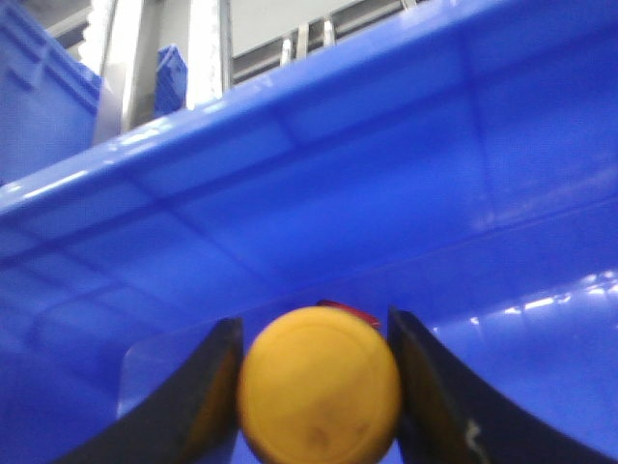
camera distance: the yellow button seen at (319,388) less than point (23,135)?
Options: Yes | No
Yes
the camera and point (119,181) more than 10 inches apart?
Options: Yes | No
No
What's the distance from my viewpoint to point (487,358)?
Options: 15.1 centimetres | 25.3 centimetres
25.3 centimetres
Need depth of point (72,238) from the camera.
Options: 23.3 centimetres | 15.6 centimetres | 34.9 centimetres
23.3 centimetres
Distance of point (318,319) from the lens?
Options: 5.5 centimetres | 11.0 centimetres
11.0 centimetres
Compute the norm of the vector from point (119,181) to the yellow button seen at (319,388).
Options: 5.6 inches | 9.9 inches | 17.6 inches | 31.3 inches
5.6 inches
